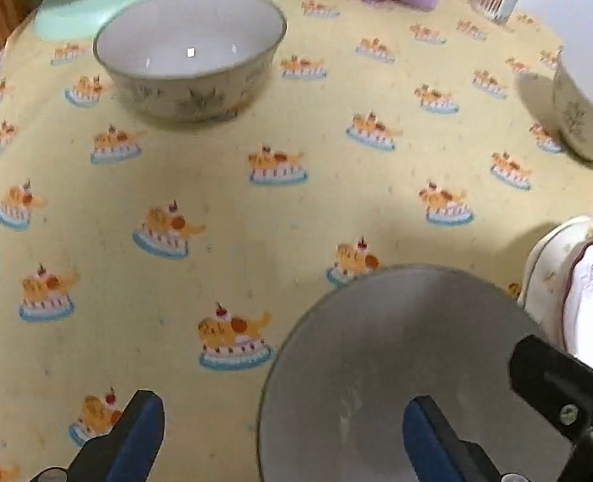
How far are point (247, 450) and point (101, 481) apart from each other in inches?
4.89

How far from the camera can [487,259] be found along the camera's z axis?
24.7 centimetres

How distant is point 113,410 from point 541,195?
331 mm

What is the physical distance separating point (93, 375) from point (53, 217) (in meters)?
0.110

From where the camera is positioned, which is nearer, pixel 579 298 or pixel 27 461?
pixel 27 461

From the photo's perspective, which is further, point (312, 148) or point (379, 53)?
point (379, 53)

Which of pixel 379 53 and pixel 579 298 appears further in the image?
pixel 379 53

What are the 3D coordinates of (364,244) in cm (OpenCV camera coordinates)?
(4.0, 0.2, 24.2)

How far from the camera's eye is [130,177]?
252mm

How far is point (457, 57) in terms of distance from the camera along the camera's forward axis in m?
0.371

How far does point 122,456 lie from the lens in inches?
2.96

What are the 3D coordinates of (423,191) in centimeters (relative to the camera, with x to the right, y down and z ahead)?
(8.6, -3.4, 26.8)

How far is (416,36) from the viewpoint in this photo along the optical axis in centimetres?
38.1

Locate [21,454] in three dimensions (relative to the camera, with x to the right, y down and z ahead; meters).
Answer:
(-0.145, 0.108, 0.157)

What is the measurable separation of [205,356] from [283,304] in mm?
50

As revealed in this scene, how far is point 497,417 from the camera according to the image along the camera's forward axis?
144 mm

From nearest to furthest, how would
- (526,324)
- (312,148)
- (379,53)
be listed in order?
(526,324) < (312,148) < (379,53)

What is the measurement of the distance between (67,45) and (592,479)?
463mm

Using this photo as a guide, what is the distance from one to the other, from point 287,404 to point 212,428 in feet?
0.248

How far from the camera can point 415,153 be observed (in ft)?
0.941

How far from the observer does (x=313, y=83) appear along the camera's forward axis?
317mm

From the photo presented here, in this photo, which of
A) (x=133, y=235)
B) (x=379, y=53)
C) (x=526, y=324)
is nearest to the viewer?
(x=526, y=324)

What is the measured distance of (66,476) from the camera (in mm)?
65
